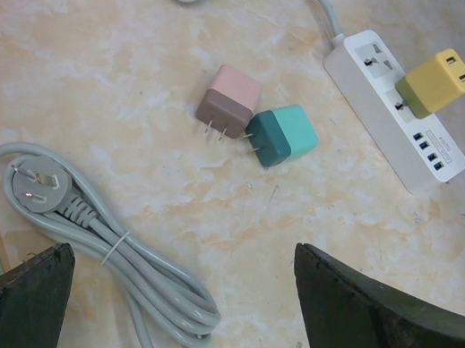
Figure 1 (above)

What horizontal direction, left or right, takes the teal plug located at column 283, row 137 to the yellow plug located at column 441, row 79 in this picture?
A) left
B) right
B)
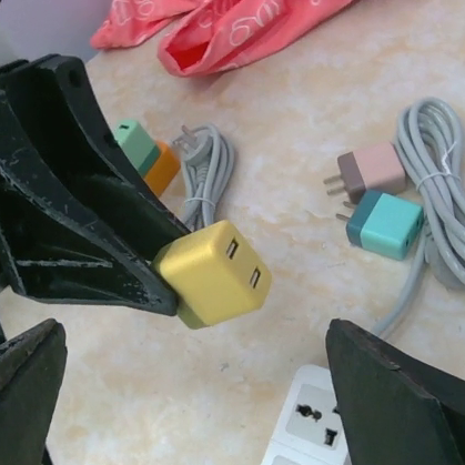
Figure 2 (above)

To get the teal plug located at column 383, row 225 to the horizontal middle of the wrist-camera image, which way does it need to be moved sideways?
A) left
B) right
A)
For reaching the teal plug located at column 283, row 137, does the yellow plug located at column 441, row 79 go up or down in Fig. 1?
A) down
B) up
A)
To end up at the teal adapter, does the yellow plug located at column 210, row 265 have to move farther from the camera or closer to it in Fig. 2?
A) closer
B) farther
B)
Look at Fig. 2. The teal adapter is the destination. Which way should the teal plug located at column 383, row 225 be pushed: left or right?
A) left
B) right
A)
